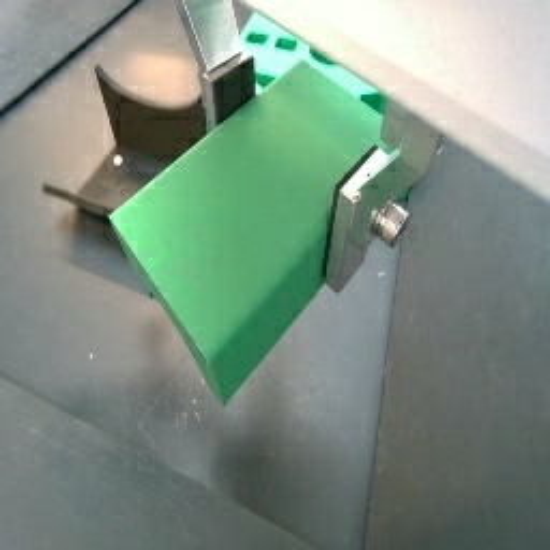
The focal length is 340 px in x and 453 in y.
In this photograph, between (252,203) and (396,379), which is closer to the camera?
(252,203)

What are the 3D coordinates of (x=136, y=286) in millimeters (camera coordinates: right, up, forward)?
(-119, -8, 300)

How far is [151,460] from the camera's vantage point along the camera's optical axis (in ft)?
0.71

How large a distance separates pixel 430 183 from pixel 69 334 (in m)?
0.35

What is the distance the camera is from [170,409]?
247 millimetres

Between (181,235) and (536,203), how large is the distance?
9.62 inches

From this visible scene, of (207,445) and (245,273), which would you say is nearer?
(245,273)

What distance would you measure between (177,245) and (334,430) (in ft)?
0.58

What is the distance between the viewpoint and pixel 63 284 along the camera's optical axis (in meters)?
0.30

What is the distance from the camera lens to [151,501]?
0.19 metres

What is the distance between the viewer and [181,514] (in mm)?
190

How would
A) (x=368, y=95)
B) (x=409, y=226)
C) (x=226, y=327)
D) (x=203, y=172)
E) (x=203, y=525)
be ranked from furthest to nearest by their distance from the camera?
(x=368, y=95)
(x=409, y=226)
(x=203, y=525)
(x=203, y=172)
(x=226, y=327)

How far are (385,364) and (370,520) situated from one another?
0.09m

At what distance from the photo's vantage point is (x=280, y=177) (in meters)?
0.13

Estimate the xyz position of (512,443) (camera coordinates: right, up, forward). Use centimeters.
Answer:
(12.4, -6.4, 16.9)

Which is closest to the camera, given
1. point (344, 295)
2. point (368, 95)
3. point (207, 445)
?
point (207, 445)

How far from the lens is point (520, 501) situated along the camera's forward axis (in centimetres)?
15.5

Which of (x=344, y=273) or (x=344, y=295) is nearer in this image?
(x=344, y=273)

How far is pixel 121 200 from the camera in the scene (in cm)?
34.2

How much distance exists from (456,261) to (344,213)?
191 millimetres

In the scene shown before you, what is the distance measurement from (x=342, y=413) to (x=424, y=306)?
0.292 ft

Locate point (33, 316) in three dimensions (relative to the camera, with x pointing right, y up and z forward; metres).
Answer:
(-0.200, -0.027, 0.283)

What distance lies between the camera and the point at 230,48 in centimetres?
14.1
